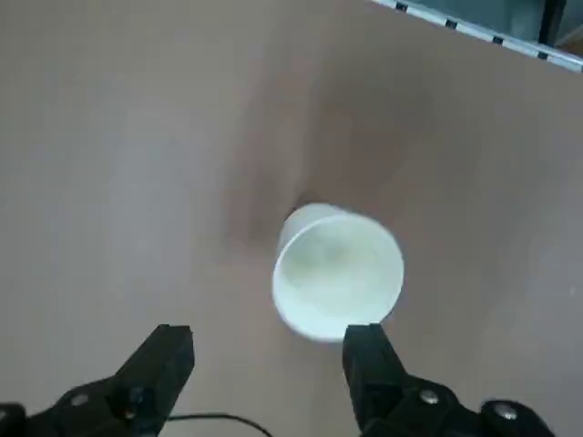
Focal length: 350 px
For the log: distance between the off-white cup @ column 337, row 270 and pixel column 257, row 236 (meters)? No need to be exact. Roughly 0.07 m.
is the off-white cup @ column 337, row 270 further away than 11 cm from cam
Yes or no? Yes.
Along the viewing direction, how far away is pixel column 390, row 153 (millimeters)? Roughly 274 mm.
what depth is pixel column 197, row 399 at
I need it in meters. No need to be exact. Roughly 0.31 m.
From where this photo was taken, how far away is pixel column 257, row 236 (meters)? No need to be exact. Roughly 0.28 m.
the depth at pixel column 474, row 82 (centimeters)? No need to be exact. Roughly 27 cm.
